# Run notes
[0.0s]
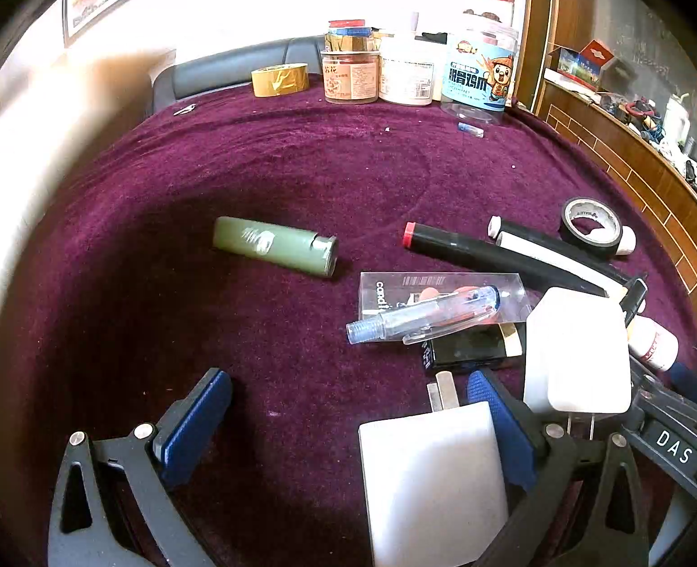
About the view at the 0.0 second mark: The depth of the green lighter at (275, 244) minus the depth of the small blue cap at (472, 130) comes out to -13 cm.
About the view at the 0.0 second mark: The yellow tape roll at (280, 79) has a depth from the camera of 36 cm.
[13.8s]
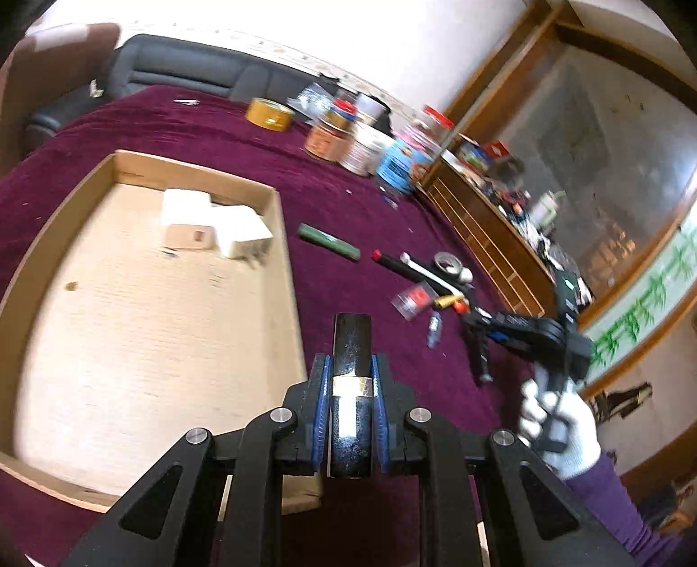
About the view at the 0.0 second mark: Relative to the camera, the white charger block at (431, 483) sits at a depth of 6 cm.
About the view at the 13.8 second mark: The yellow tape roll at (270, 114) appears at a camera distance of 51 cm.
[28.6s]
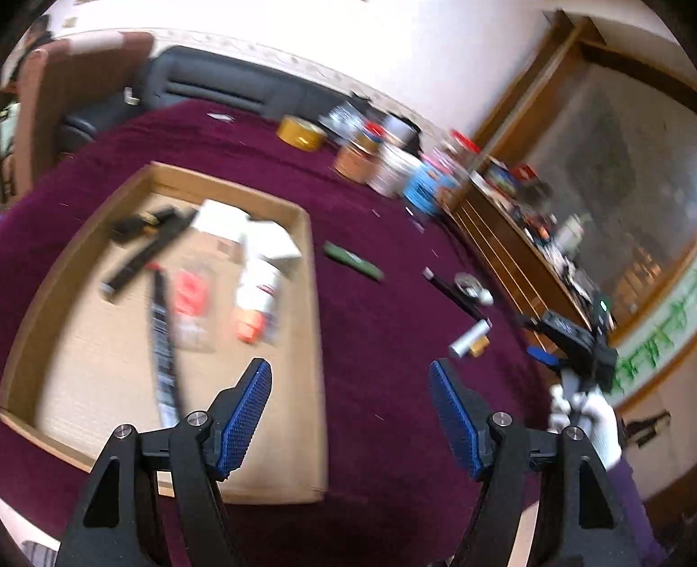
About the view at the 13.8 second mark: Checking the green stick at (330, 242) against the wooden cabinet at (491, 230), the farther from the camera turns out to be the wooden cabinet.
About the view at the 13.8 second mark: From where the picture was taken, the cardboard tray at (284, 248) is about 23 cm away.
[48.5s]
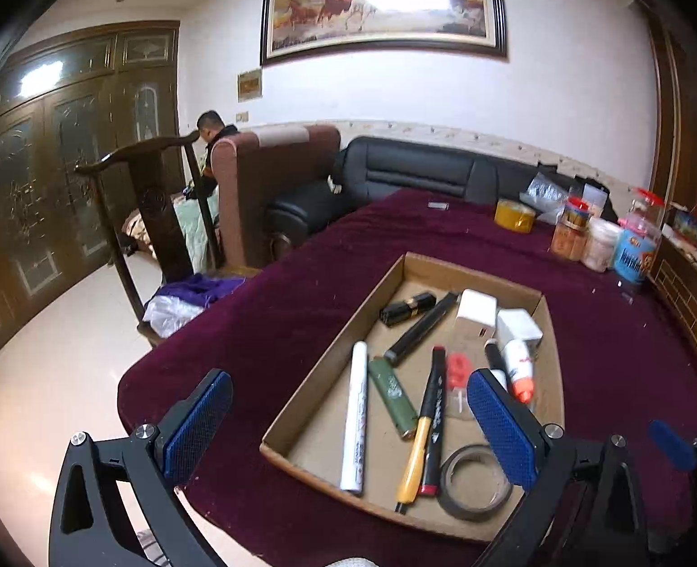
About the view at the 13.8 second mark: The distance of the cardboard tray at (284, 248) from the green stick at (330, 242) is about 10 cm.
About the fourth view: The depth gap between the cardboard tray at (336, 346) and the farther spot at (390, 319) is 6 cm.
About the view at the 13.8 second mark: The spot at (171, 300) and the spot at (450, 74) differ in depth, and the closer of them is the spot at (171, 300).
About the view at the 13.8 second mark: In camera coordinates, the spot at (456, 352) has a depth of 33 cm.
